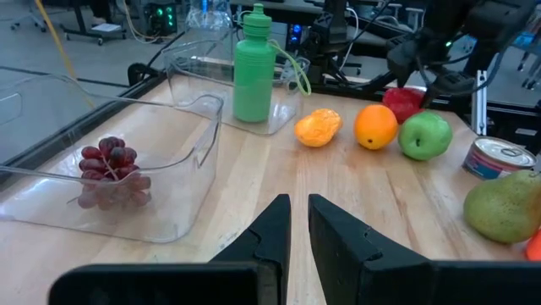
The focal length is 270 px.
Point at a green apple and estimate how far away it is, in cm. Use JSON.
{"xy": [425, 135], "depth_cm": 42.6}
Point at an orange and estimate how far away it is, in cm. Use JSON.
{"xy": [376, 124], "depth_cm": 44.3}
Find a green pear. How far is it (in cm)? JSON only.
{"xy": [502, 202], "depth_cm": 30.3}
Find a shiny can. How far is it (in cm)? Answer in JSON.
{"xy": [496, 157], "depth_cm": 41.6}
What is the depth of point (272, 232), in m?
0.07
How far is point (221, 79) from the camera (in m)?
0.48
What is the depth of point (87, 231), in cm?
29.0
